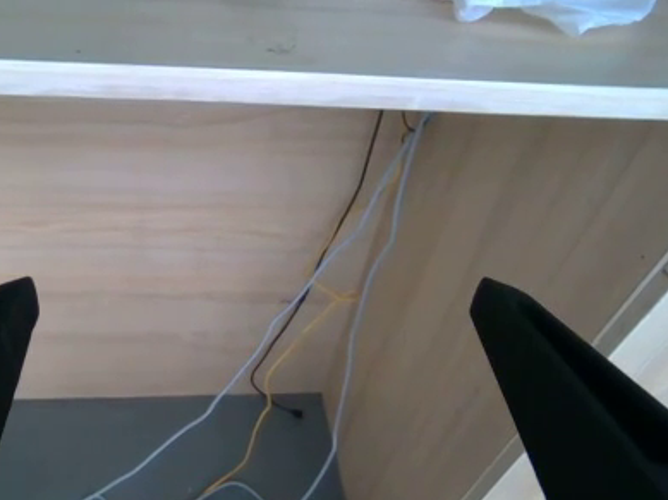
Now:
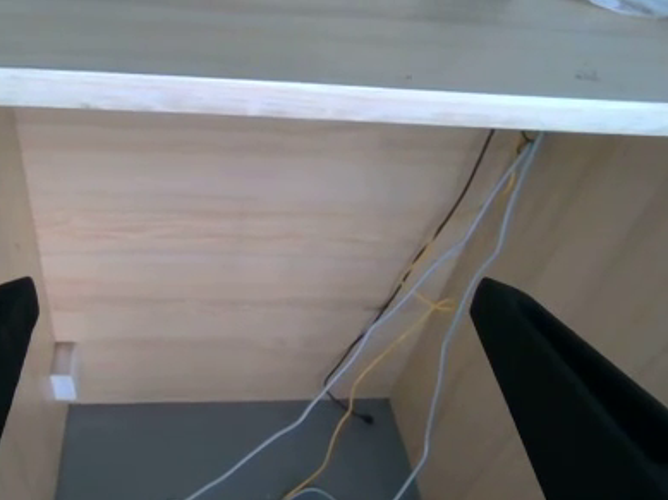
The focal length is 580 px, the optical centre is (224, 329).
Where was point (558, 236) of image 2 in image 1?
[438, 225]
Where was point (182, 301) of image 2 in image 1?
[95, 294]
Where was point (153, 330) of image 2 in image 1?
[71, 324]
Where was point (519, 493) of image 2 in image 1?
[413, 484]
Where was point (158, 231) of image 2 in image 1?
[60, 224]
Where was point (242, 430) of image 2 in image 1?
[170, 424]
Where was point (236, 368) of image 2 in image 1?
[160, 362]
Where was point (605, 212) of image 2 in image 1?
[471, 199]
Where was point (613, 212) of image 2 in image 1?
[477, 199]
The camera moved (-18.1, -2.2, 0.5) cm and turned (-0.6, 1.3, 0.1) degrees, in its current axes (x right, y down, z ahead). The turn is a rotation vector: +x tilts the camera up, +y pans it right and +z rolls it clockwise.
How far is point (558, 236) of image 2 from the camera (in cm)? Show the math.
Match in image 1: (438, 225)
Lens distortion: small
Without the rotation = (438, 225) rotated by (0.6, -1.3, -0.1) degrees = (423, 219)
Parallax in x = 423 − 558 = -135 px
Pixels from centre = 423 − 224 = 199 px
Depth = (focal length × move right − pixels from centre × move ahead) / parallax = (580 × (-18.1) − 199 × 0.5) / (-135) = (-10498 − 99.5) / (-135) = -10597.5 / (-135) = 78.5 cm
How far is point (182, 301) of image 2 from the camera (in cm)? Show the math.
Match in image 1: (95, 294)
Lens distortion: small
Without the rotation = (95, 294) rotated by (0.6, -1.3, -0.1) degrees = (81, 288)
Parallax in x = 81 − 182 = -101 px
Pixels from centre = 81 − 224 = -143 px
Depth = (focal length × move right − pixels from centre × move ahead) / parallax = (580 × (-18.1) − (-143) × 0.5) / (-101) = (-10498 − (-71.5)) / (-101) = -10426.5 / (-101) = 103.2 cm
